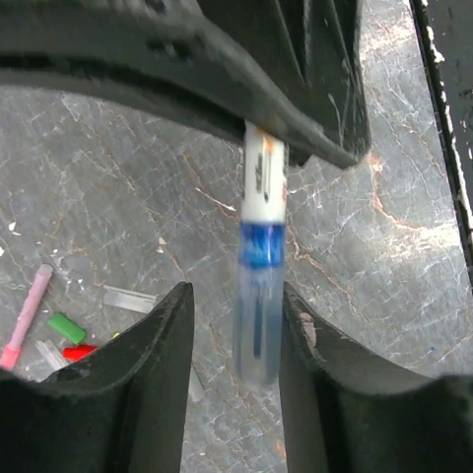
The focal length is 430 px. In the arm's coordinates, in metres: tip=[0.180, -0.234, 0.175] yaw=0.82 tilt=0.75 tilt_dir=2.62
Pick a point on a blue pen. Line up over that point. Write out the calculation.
Blue pen: at (258, 303)
Where the gripper would land: (282, 227)
Error right in the image ~ 0.015 m (measured parallel to the ground, though from here the point appears left of the landing spot)
Error up in the image ~ 0.009 m (measured parallel to the ground, though from here the point appears below the landing spot)
Image right, in the arm's axes = (cos(yaw), sin(yaw)) = (cos(0.82), sin(0.82)) = (0.682, 0.731)
Image up, in the arm's axes = (-sin(yaw), cos(yaw)) = (-0.731, 0.682)
Move = error right * image right + error up * image up = 0.015 * (0.682, 0.731) + 0.009 * (-0.731, 0.682) = (0.004, 0.017) m
New position = tip + move = (0.180, -0.234) + (0.004, 0.017) = (0.184, -0.217) m
Length of the move = sqrt(0.004**2 + 0.017**2) = 0.017 m
Lined up before the move (within 0.02 m)? 0.017 < 0.02, so yes
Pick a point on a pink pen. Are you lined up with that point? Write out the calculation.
Pink pen: at (44, 273)
Where the gripper would land: (282, 227)
Error right in the image ~ -0.191 m
Error up in the image ~ -0.040 m
Image right, in the arm's axes = (cos(yaw), sin(yaw)) = (cos(0.82), sin(0.82)) = (0.682, 0.731)
Image up, in the arm's axes = (-sin(yaw), cos(yaw)) = (-0.731, 0.682)
Move = error right * image right + error up * image up = -0.191 * (0.682, 0.731) + (-0.040) * (-0.731, 0.682) = (-0.101, -0.167) m
New position = tip + move = (0.180, -0.234) + (-0.101, -0.167) = (0.079, -0.401) m
Length of the move = sqrt((-0.101)**2 + (-0.167)**2) = 0.195 m
Lined up (within 0.02 m)? 0.195 >= 0.02, so no
